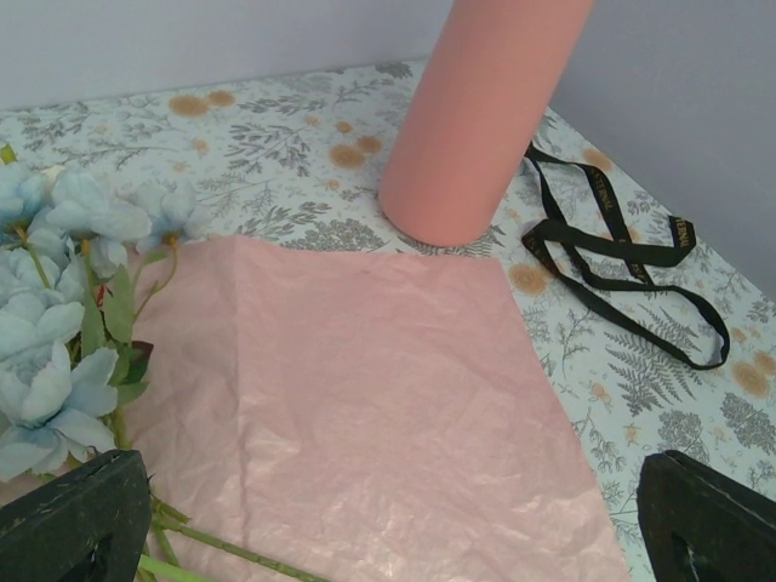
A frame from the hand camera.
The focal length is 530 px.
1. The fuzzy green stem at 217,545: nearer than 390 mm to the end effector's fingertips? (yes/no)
yes
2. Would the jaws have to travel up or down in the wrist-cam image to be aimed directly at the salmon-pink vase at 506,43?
up
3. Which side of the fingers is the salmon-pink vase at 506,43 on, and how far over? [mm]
81 mm right
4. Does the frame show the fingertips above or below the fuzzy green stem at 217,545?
above
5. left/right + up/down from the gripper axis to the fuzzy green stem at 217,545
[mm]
104 mm left, 199 mm down
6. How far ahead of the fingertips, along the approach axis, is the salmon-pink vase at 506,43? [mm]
346 mm
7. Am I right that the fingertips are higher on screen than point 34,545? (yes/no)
yes
